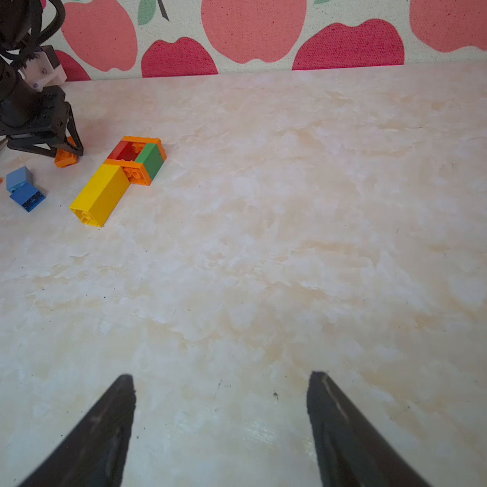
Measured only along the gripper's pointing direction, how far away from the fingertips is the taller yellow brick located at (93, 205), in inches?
10.2
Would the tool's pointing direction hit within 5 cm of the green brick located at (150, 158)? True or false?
False.
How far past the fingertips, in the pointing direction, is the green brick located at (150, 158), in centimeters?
32.6
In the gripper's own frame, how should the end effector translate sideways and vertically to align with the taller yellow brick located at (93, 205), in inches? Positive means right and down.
-6.3, 1.3
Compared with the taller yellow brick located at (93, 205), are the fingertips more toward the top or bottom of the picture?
Bottom.
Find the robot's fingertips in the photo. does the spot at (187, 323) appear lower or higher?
Higher.
